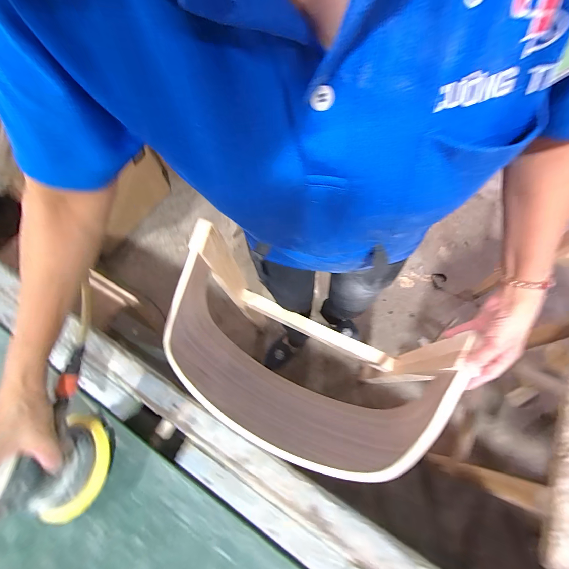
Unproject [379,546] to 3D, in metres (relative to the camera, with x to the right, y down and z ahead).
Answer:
(0.116, 0.322, 0.324)

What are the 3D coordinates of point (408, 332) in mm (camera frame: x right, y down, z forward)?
(528, 203, 1120)

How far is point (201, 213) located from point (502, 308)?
1381mm

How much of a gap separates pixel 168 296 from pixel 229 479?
106.5cm

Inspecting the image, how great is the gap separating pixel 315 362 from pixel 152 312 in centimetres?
70.2

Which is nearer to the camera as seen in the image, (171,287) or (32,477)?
(32,477)

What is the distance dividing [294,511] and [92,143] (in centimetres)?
46.8

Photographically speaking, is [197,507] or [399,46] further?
[197,507]

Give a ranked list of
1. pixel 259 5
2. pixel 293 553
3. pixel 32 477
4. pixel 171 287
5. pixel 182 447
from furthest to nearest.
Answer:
pixel 171 287 > pixel 182 447 > pixel 293 553 > pixel 32 477 > pixel 259 5

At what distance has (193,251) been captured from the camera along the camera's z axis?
0.50 m

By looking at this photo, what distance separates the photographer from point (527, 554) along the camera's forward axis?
0.77 meters

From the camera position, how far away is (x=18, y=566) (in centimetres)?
32.4

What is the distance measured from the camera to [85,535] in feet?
1.09

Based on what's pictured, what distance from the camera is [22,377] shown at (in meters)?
0.28

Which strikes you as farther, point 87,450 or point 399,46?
point 87,450

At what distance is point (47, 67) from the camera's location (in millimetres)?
178

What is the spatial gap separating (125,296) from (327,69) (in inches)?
26.05

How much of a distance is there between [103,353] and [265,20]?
50.1 cm

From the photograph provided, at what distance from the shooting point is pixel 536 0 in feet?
0.37

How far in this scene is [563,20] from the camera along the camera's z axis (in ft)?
0.37

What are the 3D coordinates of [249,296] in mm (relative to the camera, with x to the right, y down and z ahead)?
(-101, 34, 757)

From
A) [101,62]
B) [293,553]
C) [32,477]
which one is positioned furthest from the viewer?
[293,553]

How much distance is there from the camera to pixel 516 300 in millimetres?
339
